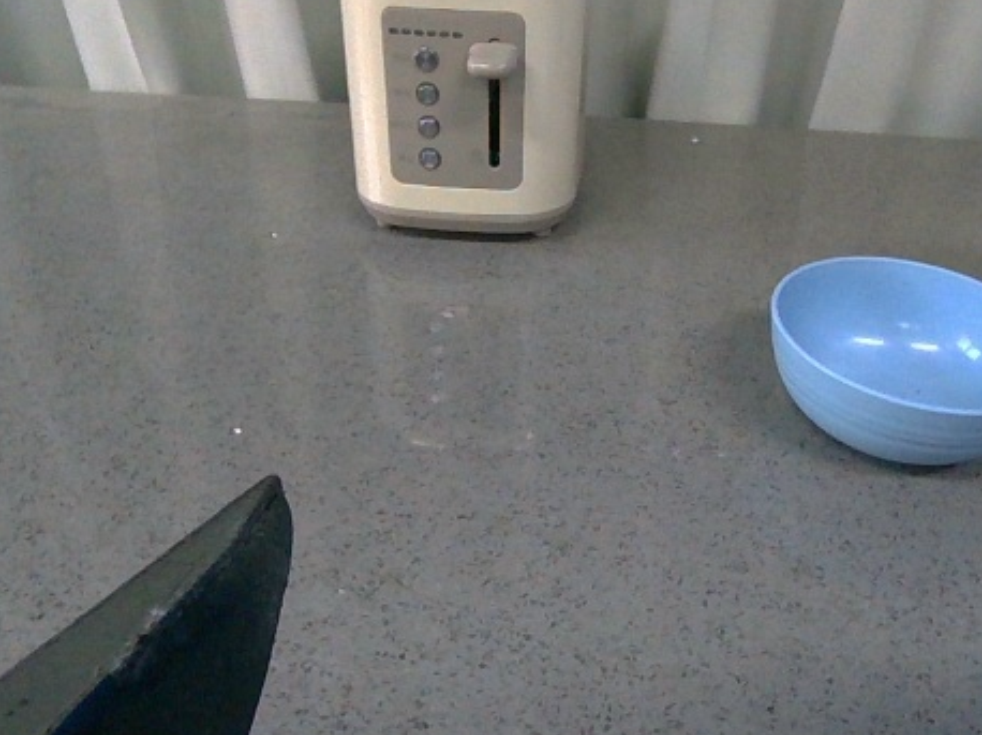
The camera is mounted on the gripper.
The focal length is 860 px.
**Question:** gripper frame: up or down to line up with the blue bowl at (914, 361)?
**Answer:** Shift down.

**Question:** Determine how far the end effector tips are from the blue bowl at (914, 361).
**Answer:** Something like 39.0 centimetres.

